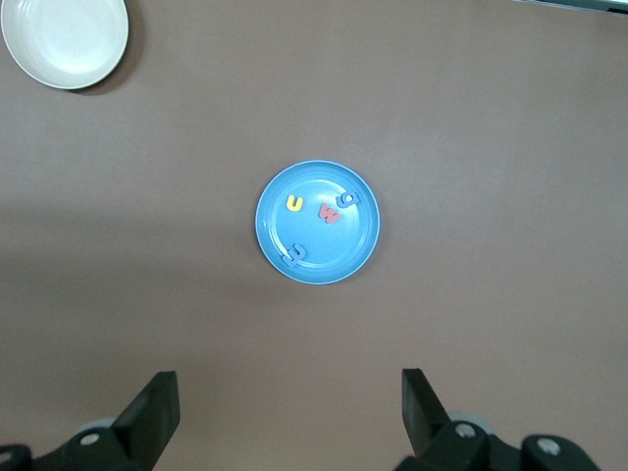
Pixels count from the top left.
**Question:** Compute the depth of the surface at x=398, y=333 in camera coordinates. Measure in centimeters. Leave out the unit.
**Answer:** 63.9

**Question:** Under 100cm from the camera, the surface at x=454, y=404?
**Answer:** yep

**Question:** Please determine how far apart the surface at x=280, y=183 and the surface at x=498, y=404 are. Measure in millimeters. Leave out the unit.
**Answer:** 527

